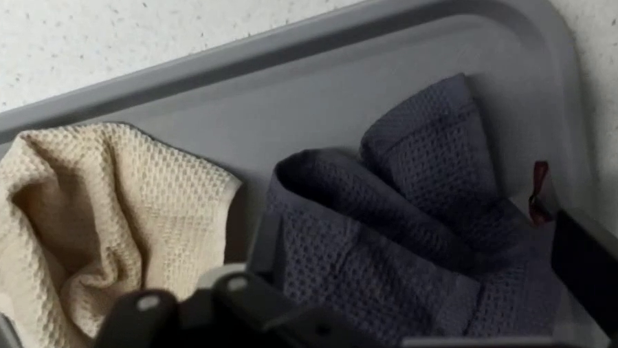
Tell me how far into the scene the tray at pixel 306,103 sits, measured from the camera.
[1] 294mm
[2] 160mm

[1]

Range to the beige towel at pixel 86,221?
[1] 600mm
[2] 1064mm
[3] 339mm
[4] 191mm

[3]

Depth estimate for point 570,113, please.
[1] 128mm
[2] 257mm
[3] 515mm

[2]

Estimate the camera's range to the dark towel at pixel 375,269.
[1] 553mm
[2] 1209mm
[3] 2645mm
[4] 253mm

[4]

